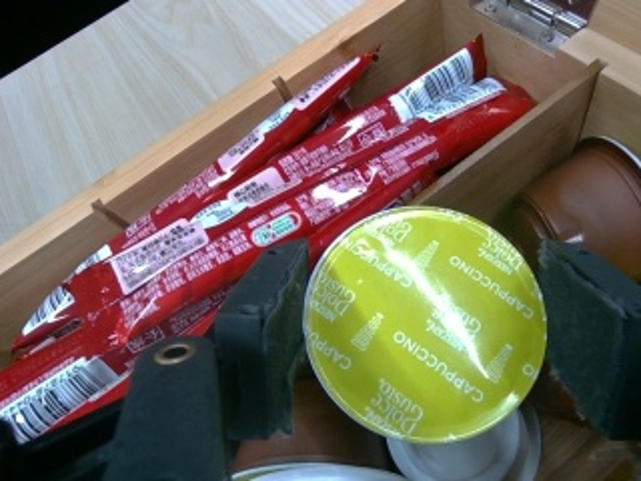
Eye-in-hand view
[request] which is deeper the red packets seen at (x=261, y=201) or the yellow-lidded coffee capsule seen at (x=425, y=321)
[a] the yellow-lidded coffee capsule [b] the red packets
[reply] [b] the red packets
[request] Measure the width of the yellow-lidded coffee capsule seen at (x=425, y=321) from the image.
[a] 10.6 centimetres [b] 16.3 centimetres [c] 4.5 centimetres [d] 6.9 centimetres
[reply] [c] 4.5 centimetres
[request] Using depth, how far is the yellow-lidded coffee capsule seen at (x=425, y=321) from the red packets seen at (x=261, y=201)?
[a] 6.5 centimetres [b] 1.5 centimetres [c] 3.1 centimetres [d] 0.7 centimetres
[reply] [a] 6.5 centimetres
